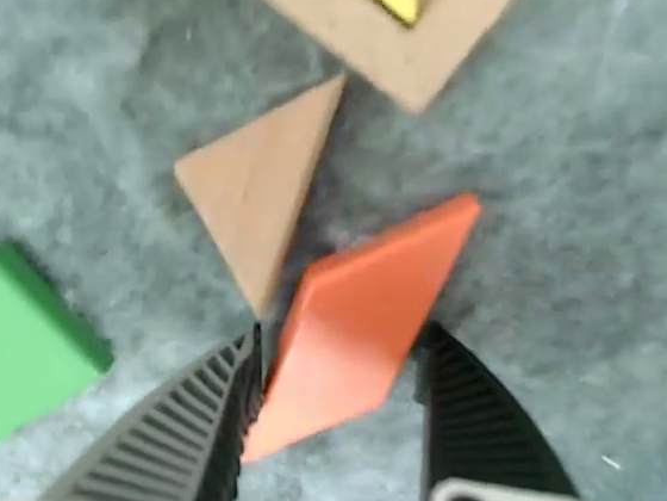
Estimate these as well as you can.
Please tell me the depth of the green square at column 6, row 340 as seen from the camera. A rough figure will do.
4 inches

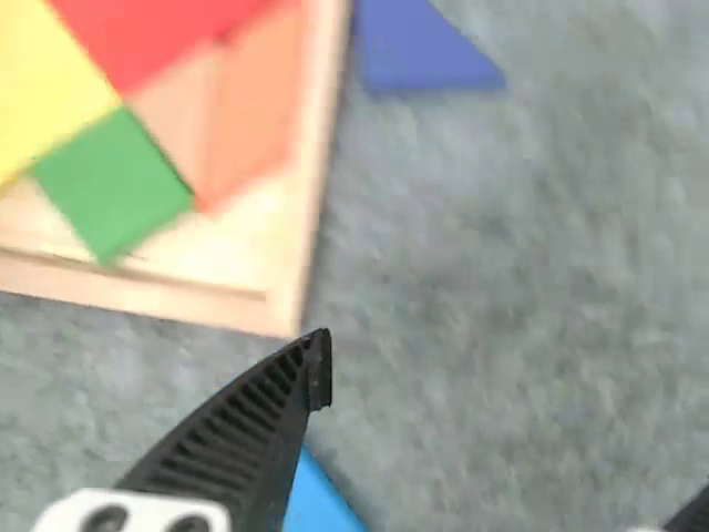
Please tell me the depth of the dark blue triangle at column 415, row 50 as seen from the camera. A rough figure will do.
7 inches

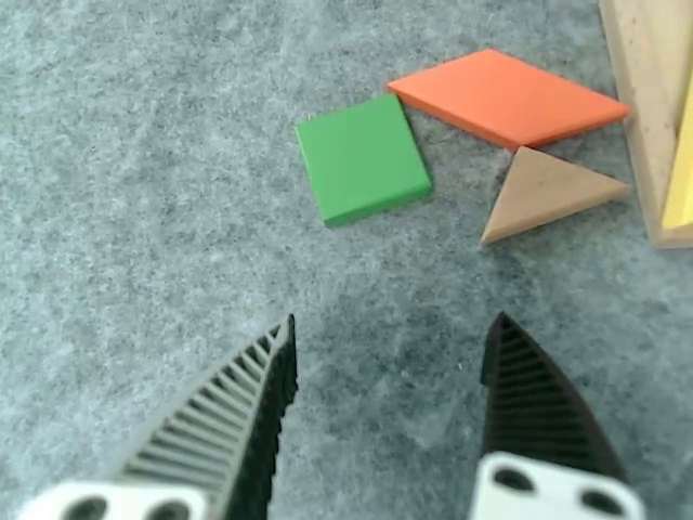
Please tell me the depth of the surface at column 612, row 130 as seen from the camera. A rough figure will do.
6 inches

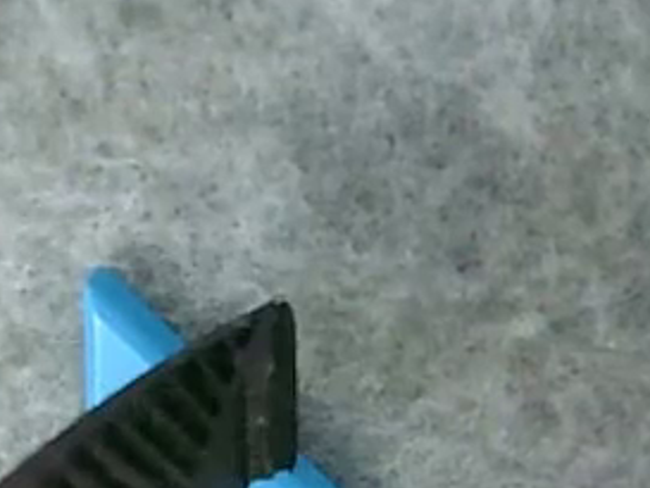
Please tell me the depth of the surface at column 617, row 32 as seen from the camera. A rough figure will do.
5 inches

